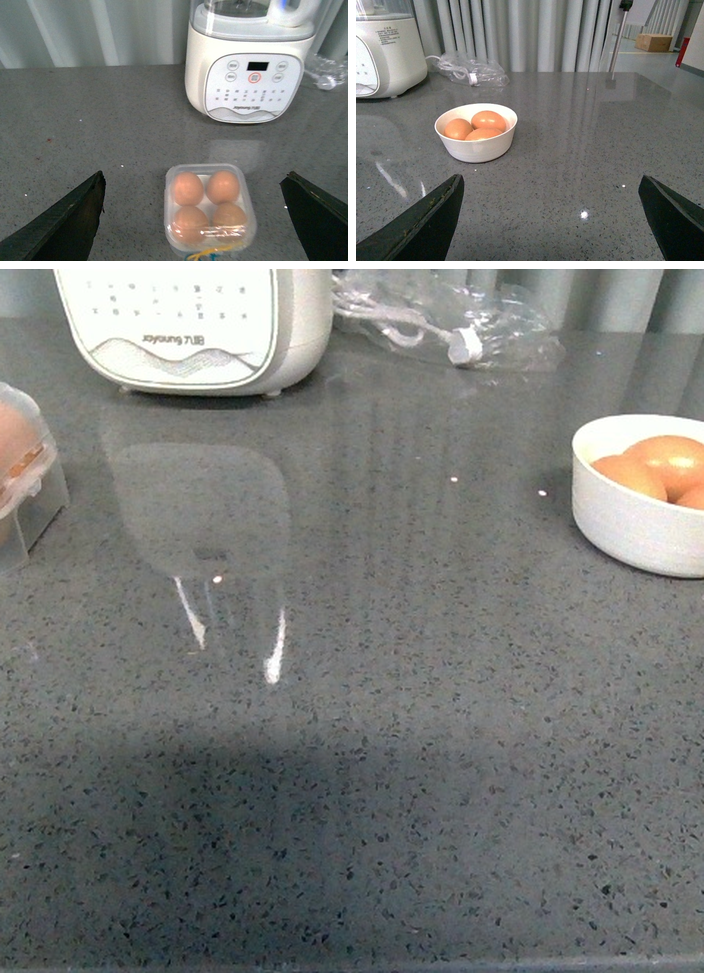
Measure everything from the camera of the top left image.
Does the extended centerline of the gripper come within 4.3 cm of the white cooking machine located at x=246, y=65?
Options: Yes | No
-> No
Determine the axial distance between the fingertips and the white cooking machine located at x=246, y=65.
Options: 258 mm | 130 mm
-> 258 mm
